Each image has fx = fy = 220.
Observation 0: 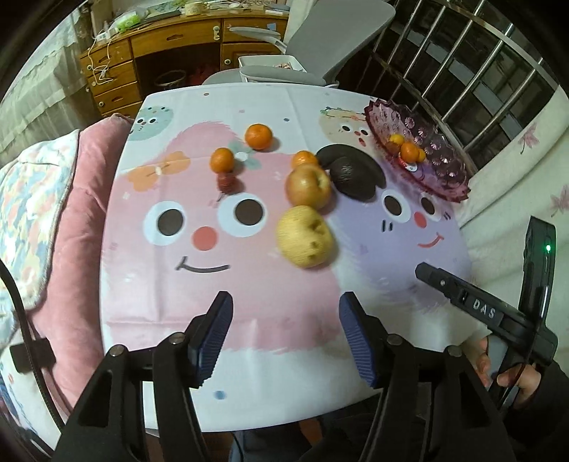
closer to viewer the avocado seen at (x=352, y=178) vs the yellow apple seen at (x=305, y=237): The yellow apple.
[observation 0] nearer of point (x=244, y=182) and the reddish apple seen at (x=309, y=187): The reddish apple seen at (x=309, y=187).
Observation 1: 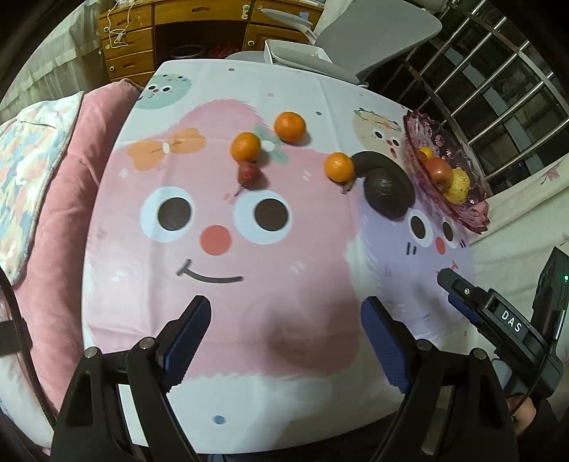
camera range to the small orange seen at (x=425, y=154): 346 millimetres.
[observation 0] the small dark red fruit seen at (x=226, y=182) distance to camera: 281 millimetres.
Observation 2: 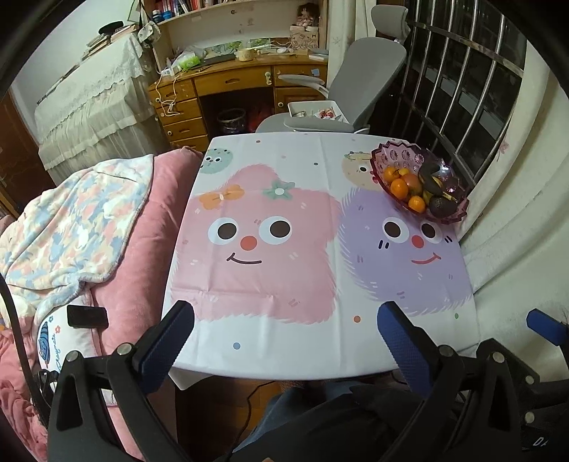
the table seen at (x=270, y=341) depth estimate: 340 millimetres.
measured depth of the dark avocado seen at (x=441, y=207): 373 millimetres.
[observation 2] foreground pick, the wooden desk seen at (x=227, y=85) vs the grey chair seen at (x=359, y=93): The grey chair.
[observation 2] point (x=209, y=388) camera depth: 821 millimetres.
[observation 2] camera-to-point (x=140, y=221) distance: 641 millimetres.
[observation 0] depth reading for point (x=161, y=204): 279 millimetres.
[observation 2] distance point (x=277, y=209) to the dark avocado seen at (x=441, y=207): 365 millimetres.
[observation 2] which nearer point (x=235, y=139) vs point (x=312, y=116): Point (x=235, y=139).
